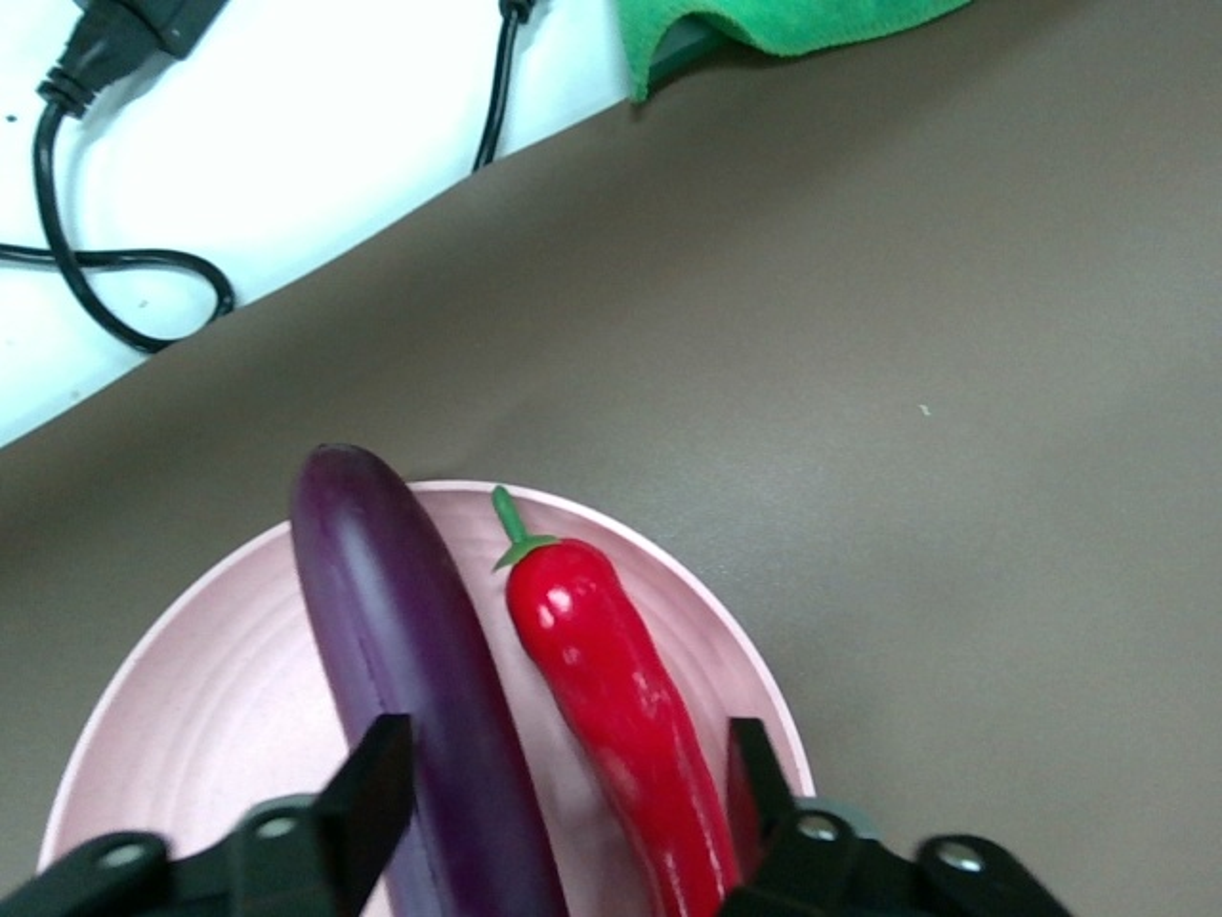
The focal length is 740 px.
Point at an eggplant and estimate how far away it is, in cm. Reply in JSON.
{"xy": [396, 629], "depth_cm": 16.3}
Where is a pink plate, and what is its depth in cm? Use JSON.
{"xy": [214, 721], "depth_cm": 21.0}
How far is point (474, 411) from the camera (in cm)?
24.0
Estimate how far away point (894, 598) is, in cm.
22.5
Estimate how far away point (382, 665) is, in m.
0.160
